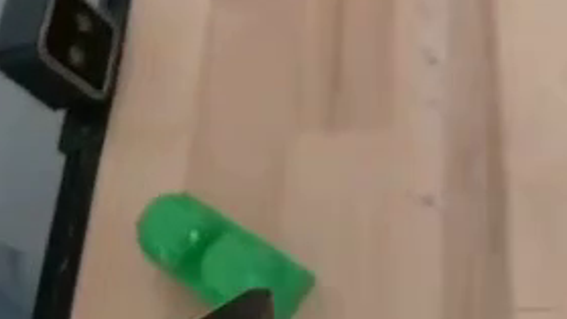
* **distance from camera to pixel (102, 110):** 0.325 m
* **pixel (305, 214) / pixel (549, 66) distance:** 0.118 m
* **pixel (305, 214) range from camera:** 0.272 m
